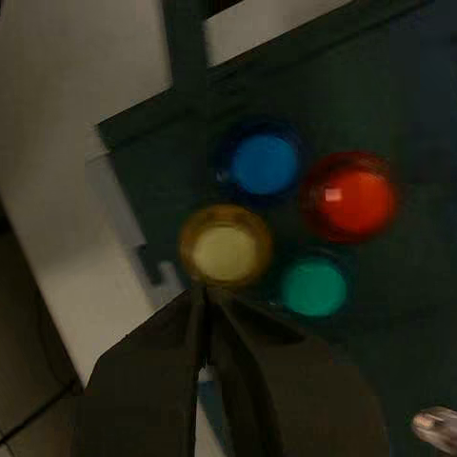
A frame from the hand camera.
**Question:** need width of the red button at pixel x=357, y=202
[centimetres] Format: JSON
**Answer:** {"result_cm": 3.0}

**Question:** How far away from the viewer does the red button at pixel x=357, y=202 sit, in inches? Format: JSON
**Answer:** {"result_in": 5.3}

